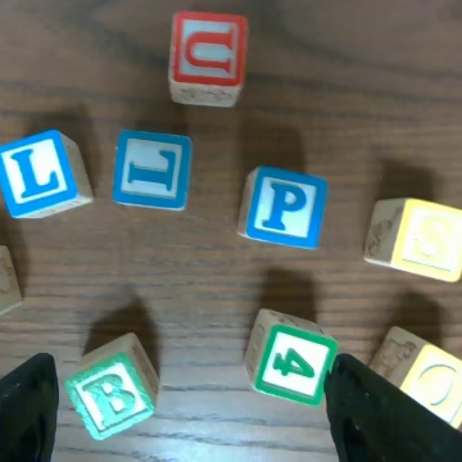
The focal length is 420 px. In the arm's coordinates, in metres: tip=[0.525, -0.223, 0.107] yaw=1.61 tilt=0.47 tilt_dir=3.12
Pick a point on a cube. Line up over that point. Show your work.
Cube: pixel (113, 384)
Where the gripper would land: (179, 303)
Error right in the image ~ -0.027 m
Error up in the image ~ -0.029 m
Image right, in the arm's axes = (cos(yaw), sin(yaw)) = (cos(1.61), sin(1.61)) = (-0.039, 0.999)
Image up, in the arm's axes = (-sin(yaw), cos(yaw)) = (-0.999, -0.039)
Move = error right * image right + error up * image up = -0.027 * (-0.039, 0.999) + (-0.029) * (-0.999, -0.039) = (0.030, -0.026) m
Target = tip + move = (0.525, -0.223) + (0.030, -0.026) = (0.555, -0.249) m
Distance to move = sqrt(0.030**2 + (-0.026)**2) = 0.040 m
Lined up before moving (within 0.02 m)? 0.040 >= 0.02, so no
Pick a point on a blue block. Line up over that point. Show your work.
Blue block: pixel (153, 162)
Where the gripper would land: (179, 303)
Error right in the image ~ -0.012 m
Error up in the image ~ 0.064 m
Image right, in the arm's axes = (cos(yaw), sin(yaw)) = (cos(1.61), sin(1.61)) = (-0.039, 0.999)
Image up, in the arm's axes = (-sin(yaw), cos(yaw)) = (-0.999, -0.039)
Move = error right * image right + error up * image up = -0.012 * (-0.039, 0.999) + 0.064 * (-0.999, -0.039) = (-0.063, -0.014) m
Target = tip + move = (0.525, -0.223) + (-0.063, -0.014) = (0.462, -0.237) m
Distance to move = sqrt((-0.063)**2 + (-0.014)**2) = 0.065 m
Lined up before moving (within 0.02 m)? 0.065 >= 0.02, so no
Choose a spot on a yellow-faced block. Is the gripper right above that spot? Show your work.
Yellow-faced block: pixel (430, 374)
Where the gripper would land: (179, 303)
Error right in the image ~ 0.105 m
Error up in the image ~ -0.024 m
Image right, in the arm's axes = (cos(yaw), sin(yaw)) = (cos(1.61), sin(1.61)) = (-0.039, 0.999)
Image up, in the arm's axes = (-sin(yaw), cos(yaw)) = (-0.999, -0.039)
Move = error right * image right + error up * image up = 0.105 * (-0.039, 0.999) + (-0.024) * (-0.999, -0.039) = (0.020, 0.106) m
Target = tip + move = (0.525, -0.223) + (0.020, 0.106) = (0.545, -0.117) m
Distance to move = sqrt(0.020**2 + 0.106**2) = 0.108 m
Lined up (within 0.02 m)? 0.108 >= 0.02, so no
